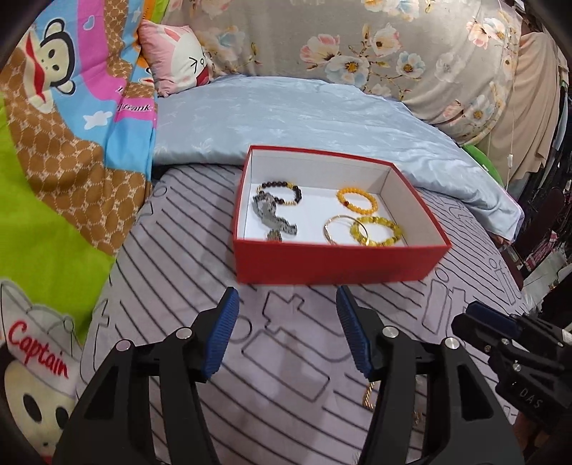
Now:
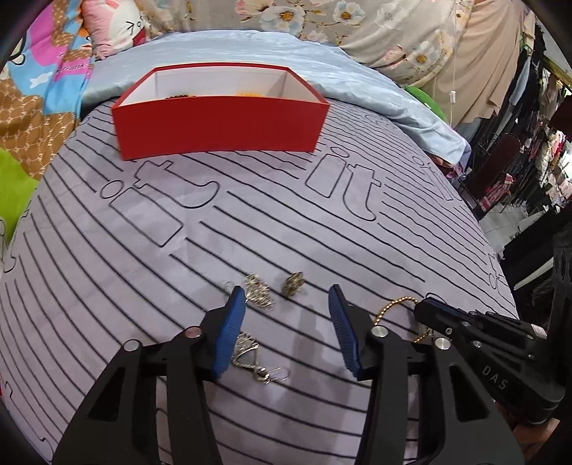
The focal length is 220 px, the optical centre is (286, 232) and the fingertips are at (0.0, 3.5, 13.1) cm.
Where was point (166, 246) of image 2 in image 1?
[317, 401]
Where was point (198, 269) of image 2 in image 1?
[347, 417]
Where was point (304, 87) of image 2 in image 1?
[411, 193]
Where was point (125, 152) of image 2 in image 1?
[241, 276]
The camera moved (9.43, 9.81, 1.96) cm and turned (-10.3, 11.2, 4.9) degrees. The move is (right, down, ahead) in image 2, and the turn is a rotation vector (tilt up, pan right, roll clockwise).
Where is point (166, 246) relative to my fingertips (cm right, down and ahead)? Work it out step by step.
In image 1: (317, 401)
Lens distortion: too large to triangulate
Depth by eye ≈ 14.5 cm
Right of the camera ≈ -8.8 cm
Down from the camera ≈ 1.1 cm
Offset = (right, down, depth) − fingertips = (-8.8, 1.1, 14.5) − (0.0, 3.5, 13.1) = (-8.8, -2.4, 1.4) cm
Between the fingers? no
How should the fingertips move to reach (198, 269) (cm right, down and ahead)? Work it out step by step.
In image 1: (347, 417)
Lens distortion: too large to triangulate
Depth by eye ≈ 14.3 cm
Right of the camera ≈ -6.1 cm
Down from the camera ≈ 2.6 cm
Offset = (right, down, depth) − fingertips = (-6.1, 2.6, 14.3) − (0.0, 3.5, 13.1) = (-6.1, -0.9, 1.2) cm
Between the fingers? no
